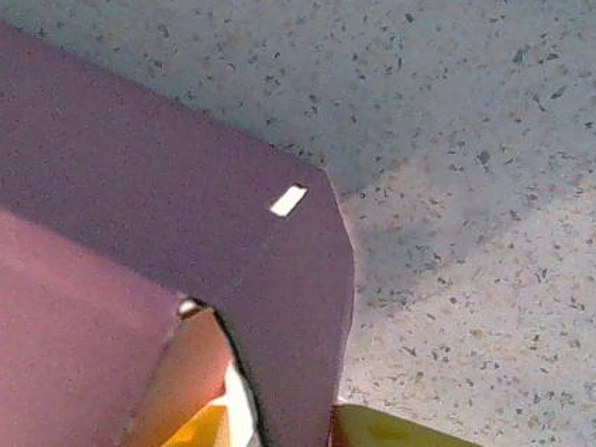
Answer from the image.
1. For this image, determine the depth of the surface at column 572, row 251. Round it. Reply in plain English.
18 centimetres or so.
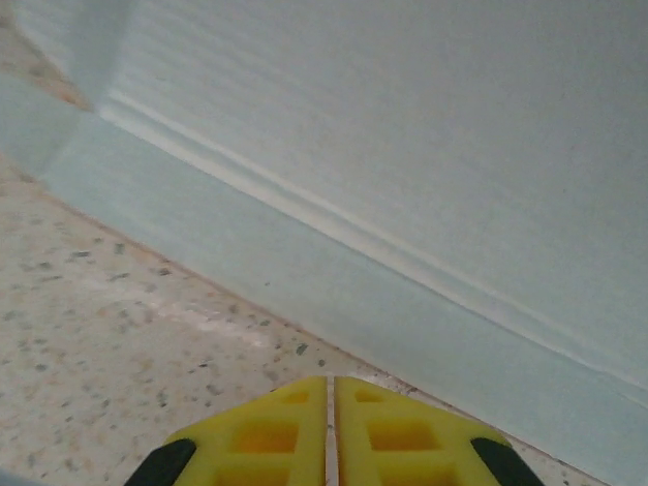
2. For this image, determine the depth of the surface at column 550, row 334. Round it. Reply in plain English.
11 centimetres or so.
